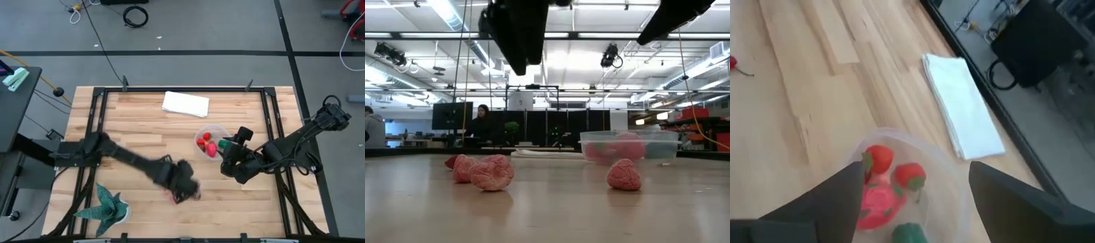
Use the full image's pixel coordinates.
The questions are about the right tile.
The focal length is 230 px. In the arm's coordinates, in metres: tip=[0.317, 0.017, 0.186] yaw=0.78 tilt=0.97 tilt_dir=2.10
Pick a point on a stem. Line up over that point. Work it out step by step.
Stem: at (745, 73)
Spot straight below the gripper: (848, 231)
Gap right in the picture ≈ -0.170 m
Gap up in the picture ≈ 0.191 m
Picture right, in the arm's axes = (cos(yaw), sin(yaw)) = (cos(0.78), sin(0.78)) = (0.711, 0.703)
Picture up, in the arm's axes = (-sin(yaw), cos(yaw)) = (-0.703, 0.711)
Move = gap right × picture right + gap up × picture up = -0.170 × (0.711, 0.703) + 0.191 × (-0.703, 0.711) = (-0.255, 0.016) m
Target = tip + move = (0.317, 0.017) + (-0.255, 0.016) = (0.062, 0.033) m
Distance to move = √((-0.255)² + 0.016²) = 0.256 m
Lined up to begin with (within 0.02 m)? 0.256 ≥ 0.02, so no
